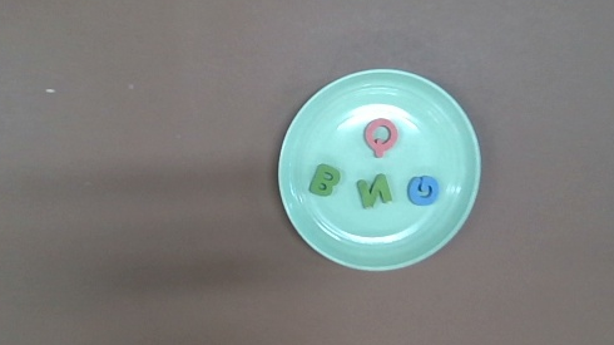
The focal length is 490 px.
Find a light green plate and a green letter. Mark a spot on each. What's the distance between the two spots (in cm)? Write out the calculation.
Light green plate: pixel (367, 220), depth ≈ 50.5 cm
Green letter: pixel (328, 176), depth ≈ 49.5 cm
Gap across the image ≈ 6.0 cm
Depth gap = 50.5 - 49.5 = 1.0 cm
Distance = √(gap across the image² + depth gap²) = √(6.0² + 1.0²) = 6.1 cm
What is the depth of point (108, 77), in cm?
47.7
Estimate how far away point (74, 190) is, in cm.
50.5
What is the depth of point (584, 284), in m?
0.528
